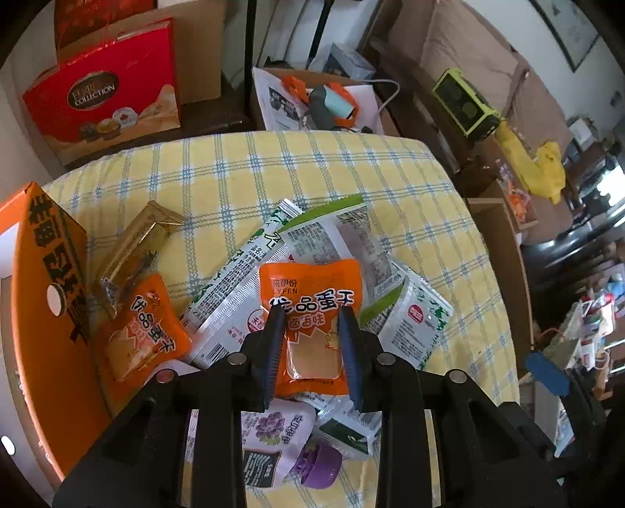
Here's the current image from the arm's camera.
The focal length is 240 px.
### What's the 3D distance pixel x=368, y=138 to the orange snack packet near x=313, y=297?
(A) 19.9 centimeters
(B) 42.3 centimeters
A

### How far does the camera sit from the orange snack packet near x=313, y=297?
(A) 48.1 centimeters
(B) 6.7 centimeters
(C) 25.0 centimeters
(D) 13.0 centimeters
D

### At what distance from the camera does pixel x=452, y=242 appear?
(A) 4.9 centimeters
(B) 10.3 centimeters
(C) 21.7 centimeters
(D) 2.3 centimeters
C

### Could you estimate how far pixel x=368, y=138 is from the camera?
(A) 24.3 centimeters
(B) 7.4 centimeters
(C) 13.4 centimeters
A

### From the camera, how far is pixel x=389, y=381?
(A) 6.7 centimeters
(B) 11.2 centimeters
A

### What's the length of the vector from pixel x=249, y=199 to pixel x=389, y=381?
(A) 4.0 centimeters
(B) 8.0 centimeters
(C) 15.9 centimeters
C

